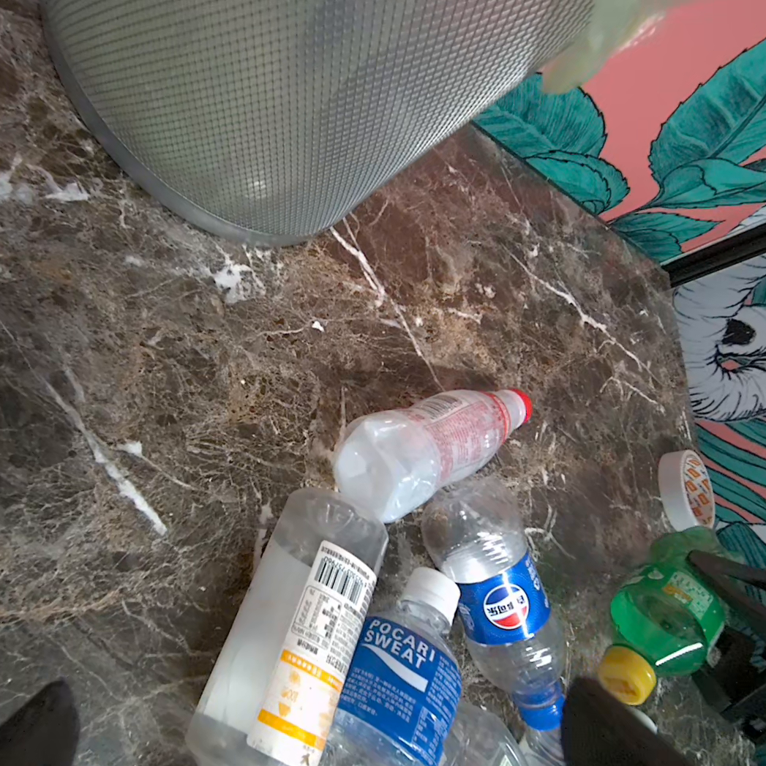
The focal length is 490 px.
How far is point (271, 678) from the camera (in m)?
0.207
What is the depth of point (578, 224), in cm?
59.3
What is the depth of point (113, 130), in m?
0.249
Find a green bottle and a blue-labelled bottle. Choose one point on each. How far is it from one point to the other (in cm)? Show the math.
Green bottle: at (668, 611), depth ≈ 33.8 cm
Blue-labelled bottle: at (472, 522), depth ≈ 30.1 cm
Difference across the image ≈ 16.0 cm
Depth difference = 33.8 − 30.1 = 3.7 cm
Distance = √(difference across the image² + depth difference²) = √(16.0² + 3.7²) = 16.4 cm
